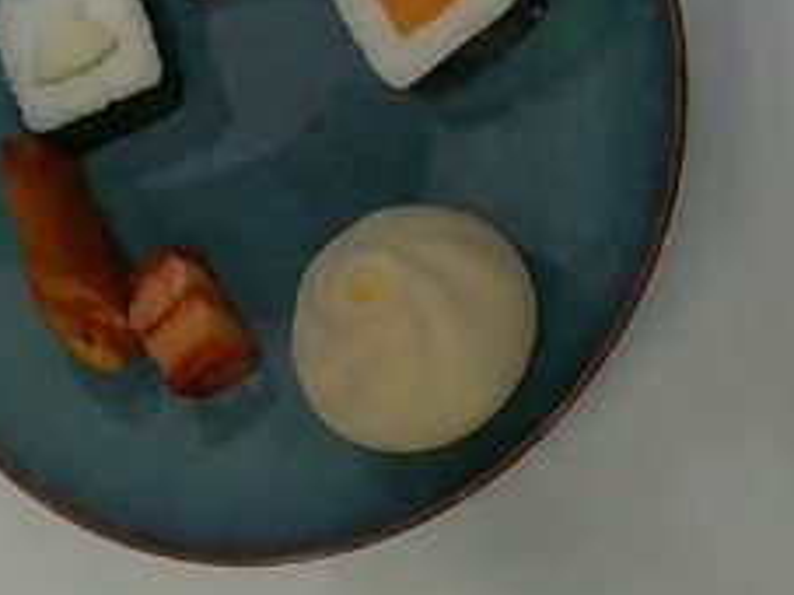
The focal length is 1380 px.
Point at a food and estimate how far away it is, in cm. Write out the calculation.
Location: (417, 309)
Endpoints: (414, 208), (414, 449)
Size in the image = 449 − 208 = 241 px
True size ≈ 5.5 cm
Depth = focal length × true size ÷ size in the image = 1380 × 5.5 ÷ 241 = 31.5 cm
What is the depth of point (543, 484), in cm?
33.9
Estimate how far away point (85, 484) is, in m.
0.359
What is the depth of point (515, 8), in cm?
31.5
